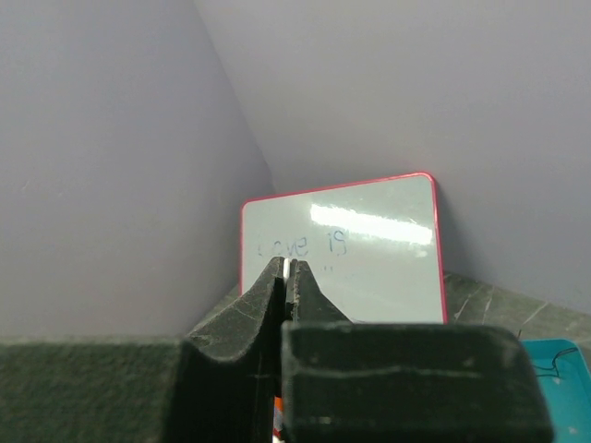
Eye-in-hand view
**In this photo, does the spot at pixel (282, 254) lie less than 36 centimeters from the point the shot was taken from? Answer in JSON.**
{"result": false}

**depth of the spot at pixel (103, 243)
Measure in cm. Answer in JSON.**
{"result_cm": 76.5}

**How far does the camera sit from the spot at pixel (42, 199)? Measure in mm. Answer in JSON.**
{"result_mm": 674}

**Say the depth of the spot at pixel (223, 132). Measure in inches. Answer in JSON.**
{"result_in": 36.0}

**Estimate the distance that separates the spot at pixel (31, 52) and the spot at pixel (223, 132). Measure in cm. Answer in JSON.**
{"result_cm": 38.4}

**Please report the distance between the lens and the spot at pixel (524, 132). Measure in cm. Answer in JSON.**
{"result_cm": 54.4}

